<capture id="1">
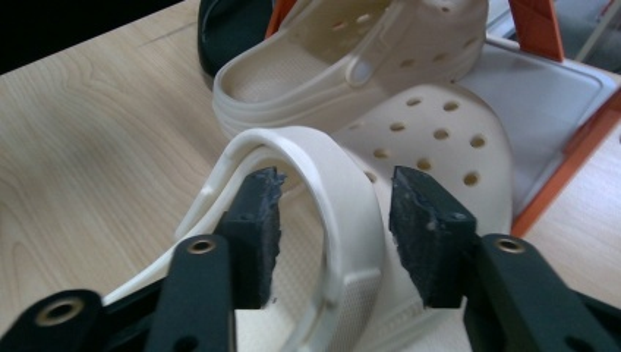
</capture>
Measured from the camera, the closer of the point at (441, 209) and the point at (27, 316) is the point at (27, 316).
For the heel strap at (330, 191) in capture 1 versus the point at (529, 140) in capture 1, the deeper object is the point at (529, 140) in capture 1.
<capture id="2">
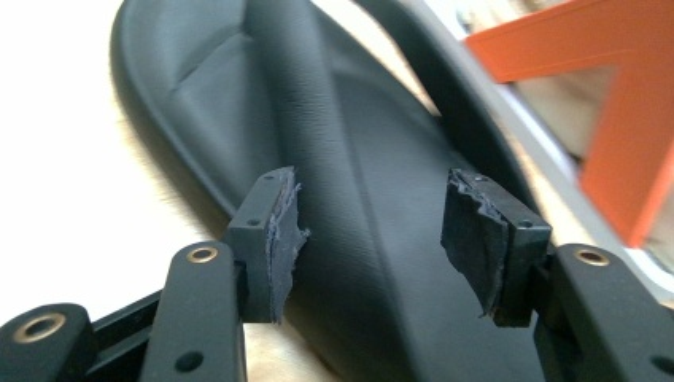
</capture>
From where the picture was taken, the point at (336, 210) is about 10.1cm away.
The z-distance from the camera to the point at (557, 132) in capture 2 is 18.7cm.
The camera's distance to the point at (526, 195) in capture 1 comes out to 21.1cm.
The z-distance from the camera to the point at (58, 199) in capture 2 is 13.0cm.
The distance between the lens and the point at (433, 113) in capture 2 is 19.6cm.
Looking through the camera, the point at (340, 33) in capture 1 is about 27.9cm away.
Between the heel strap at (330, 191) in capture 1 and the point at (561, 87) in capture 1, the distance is 29.4cm.
